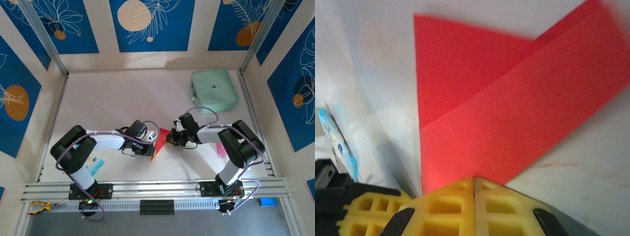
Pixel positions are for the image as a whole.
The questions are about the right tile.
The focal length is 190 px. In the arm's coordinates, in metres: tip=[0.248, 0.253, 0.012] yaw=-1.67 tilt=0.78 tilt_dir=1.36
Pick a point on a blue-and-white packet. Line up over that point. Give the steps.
Blue-and-white packet: at (334, 135)
Spot straight below the gripper: (477, 185)
Offset right in the image ~ -0.362 m
Offset up in the image ~ -0.101 m, after correcting for the viewing angle (in raw pixels, the point is above the landing spot)
Image right, in the arm's axes = (cos(yaw), sin(yaw)) = (cos(-1.67), sin(-1.67)) = (-0.099, -0.995)
Image up, in the arm's axes = (-sin(yaw), cos(yaw)) = (0.995, -0.099)
Move = offset right * image right + offset up * image up = -0.362 * (-0.099, -0.995) + (-0.101) * (0.995, -0.099) = (-0.065, 0.370) m
Goal = tip + move = (0.248, 0.253) + (-0.065, 0.370) = (0.183, 0.623) m
Distance to move = sqrt((-0.065)**2 + 0.370**2) = 0.376 m
Already lined up (within 0.02 m)? 0.376 >= 0.02, so no
